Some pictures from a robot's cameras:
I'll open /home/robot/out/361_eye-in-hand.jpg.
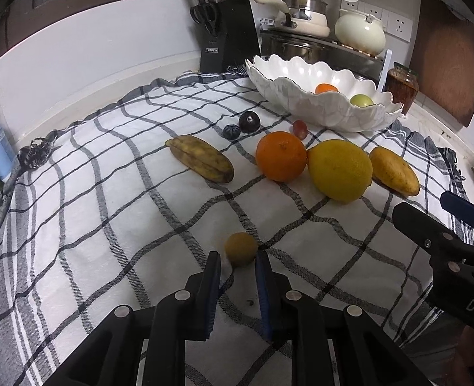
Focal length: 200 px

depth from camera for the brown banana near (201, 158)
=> Approximately 17.9 cm
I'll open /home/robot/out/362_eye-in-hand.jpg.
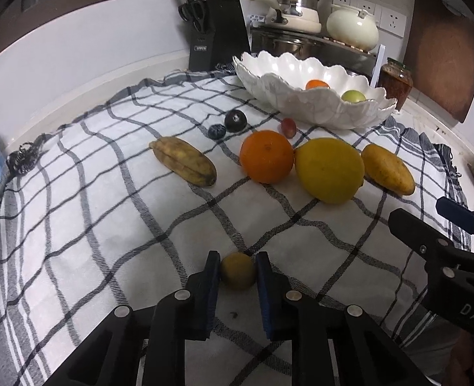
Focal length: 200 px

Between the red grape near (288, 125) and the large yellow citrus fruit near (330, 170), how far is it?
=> Approximately 11.3 cm
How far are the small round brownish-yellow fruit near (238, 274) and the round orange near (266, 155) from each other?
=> Approximately 9.6 cm
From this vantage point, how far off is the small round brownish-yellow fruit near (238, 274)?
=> Approximately 10.7 cm
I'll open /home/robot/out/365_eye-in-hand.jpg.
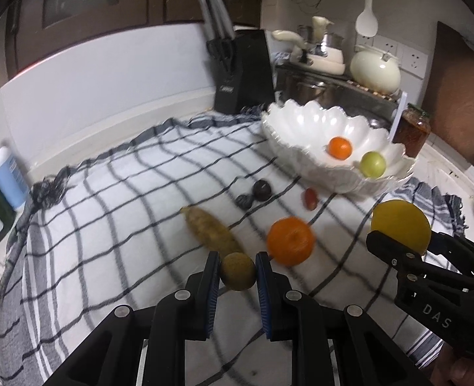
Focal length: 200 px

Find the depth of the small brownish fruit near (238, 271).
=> Approximately 10.6 cm
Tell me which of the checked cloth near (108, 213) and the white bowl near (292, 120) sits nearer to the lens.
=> The checked cloth
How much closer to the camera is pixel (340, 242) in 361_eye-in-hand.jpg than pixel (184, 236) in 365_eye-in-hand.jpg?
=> 7.3 cm
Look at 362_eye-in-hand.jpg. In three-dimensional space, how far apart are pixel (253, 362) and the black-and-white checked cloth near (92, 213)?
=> Approximately 18.1 cm
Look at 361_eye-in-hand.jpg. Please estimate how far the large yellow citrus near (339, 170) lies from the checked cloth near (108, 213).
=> Approximately 20.8 cm
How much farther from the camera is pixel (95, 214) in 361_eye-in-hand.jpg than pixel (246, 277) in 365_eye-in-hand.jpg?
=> 5.3 cm
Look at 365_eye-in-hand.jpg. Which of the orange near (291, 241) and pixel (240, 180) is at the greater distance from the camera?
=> Pixel (240, 180)
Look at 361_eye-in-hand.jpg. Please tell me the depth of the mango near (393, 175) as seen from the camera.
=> Approximately 17.6 cm
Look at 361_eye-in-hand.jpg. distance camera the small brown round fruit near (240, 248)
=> Approximately 12.8 cm
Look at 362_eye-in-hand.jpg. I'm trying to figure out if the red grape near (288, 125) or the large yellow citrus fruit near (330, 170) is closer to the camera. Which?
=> The large yellow citrus fruit
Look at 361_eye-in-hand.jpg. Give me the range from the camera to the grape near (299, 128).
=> Approximately 24.4 cm
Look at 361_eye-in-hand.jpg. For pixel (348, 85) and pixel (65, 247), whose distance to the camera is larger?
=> Pixel (348, 85)
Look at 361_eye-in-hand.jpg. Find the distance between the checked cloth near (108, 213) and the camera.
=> Approximately 16.2 cm
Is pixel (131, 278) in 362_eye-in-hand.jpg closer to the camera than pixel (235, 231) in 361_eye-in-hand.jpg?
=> Yes
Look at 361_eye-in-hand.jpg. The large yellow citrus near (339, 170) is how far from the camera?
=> Approximately 15.1 cm
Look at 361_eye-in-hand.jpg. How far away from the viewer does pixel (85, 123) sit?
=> Approximately 28.6 cm
